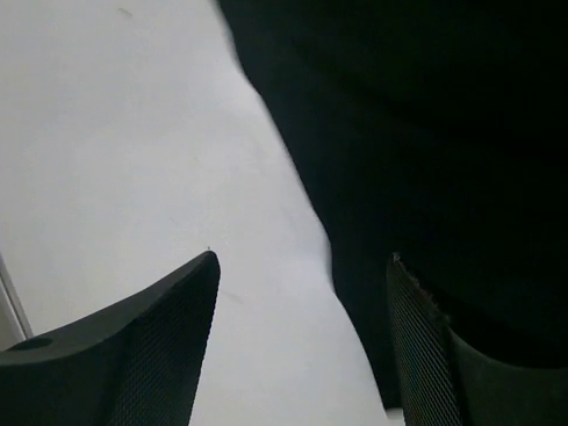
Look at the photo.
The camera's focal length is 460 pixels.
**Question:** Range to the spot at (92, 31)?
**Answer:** Approximately 0.250 m.

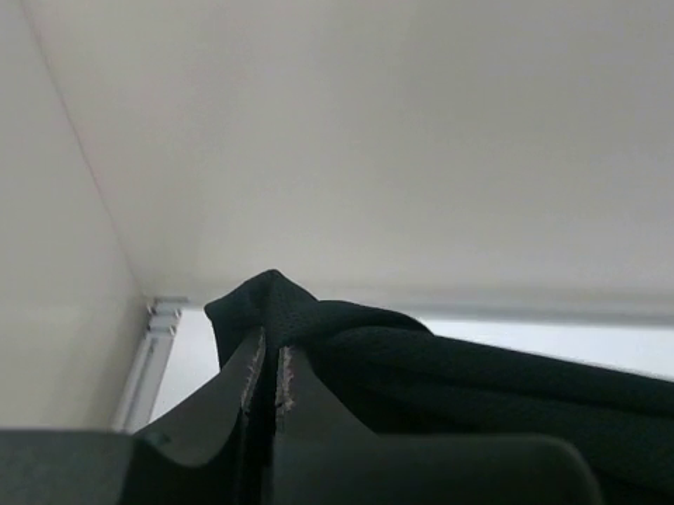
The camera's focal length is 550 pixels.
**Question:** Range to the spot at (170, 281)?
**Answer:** Approximately 0.750 m.

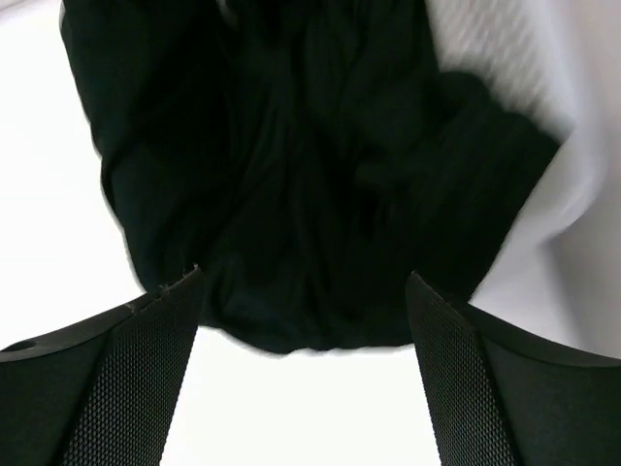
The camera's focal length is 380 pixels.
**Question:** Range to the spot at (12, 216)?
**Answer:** Approximately 0.361 m.

